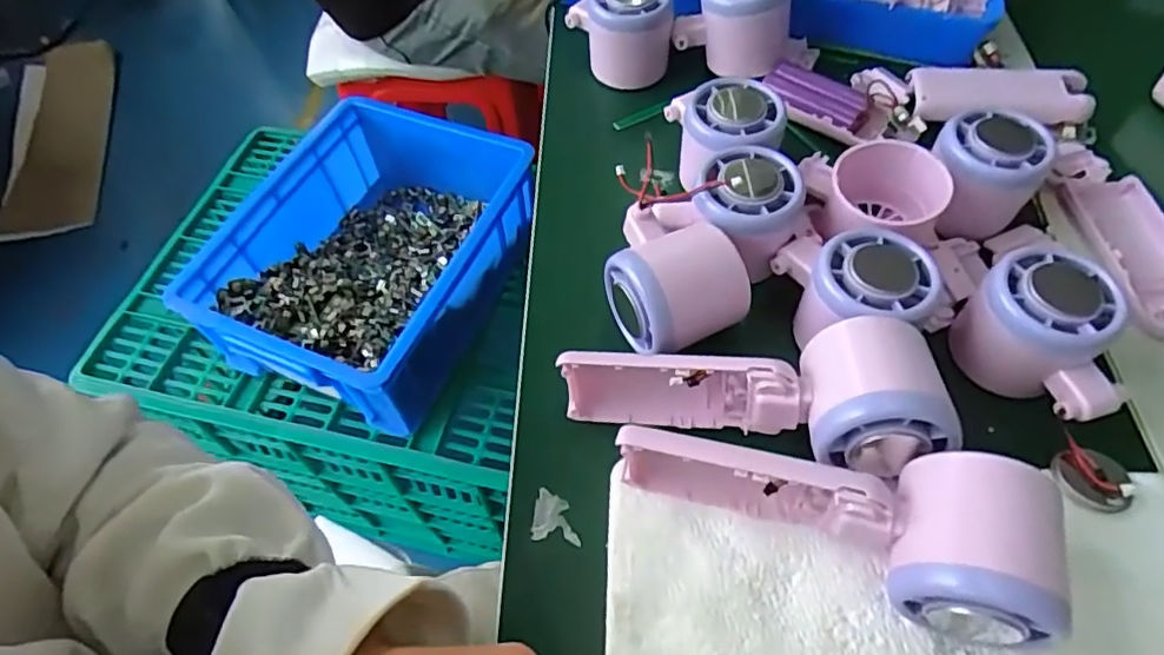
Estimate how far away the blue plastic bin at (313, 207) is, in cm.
75.7
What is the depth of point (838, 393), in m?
0.268
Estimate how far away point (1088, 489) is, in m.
0.279
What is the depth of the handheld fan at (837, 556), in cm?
26.1
